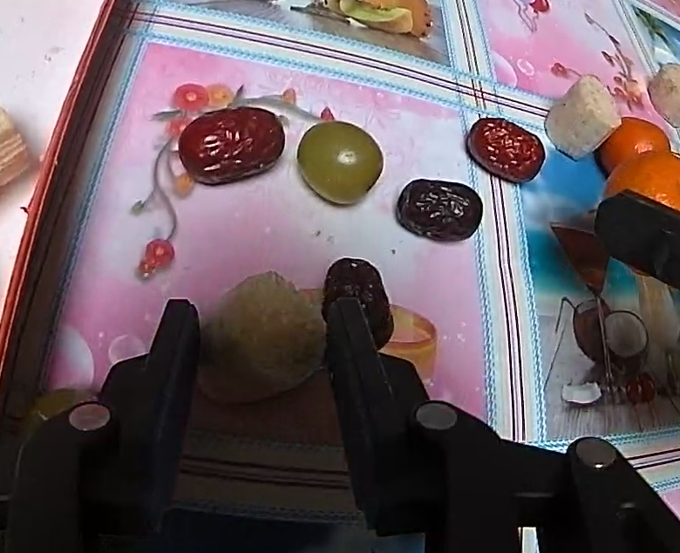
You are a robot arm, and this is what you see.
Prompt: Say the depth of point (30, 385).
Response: Approx. 11.8 cm.

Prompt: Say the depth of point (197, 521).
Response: Approx. 12.1 cm.

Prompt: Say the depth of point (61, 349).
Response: Approx. 12.5 cm.

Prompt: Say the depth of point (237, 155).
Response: Approx. 14.9 cm.

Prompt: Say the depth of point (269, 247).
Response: Approx. 15.7 cm.

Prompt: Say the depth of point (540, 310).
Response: Approx. 17.8 cm.

